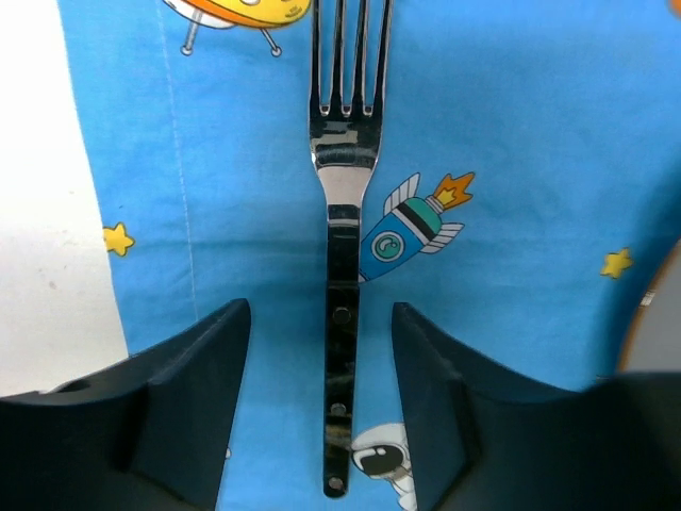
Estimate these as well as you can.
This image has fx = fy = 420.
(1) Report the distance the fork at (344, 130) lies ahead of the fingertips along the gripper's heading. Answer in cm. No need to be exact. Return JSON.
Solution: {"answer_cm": 4}
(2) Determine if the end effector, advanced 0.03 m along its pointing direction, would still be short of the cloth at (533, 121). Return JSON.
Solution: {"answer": true}
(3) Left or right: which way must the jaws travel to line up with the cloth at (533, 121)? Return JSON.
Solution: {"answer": "right"}
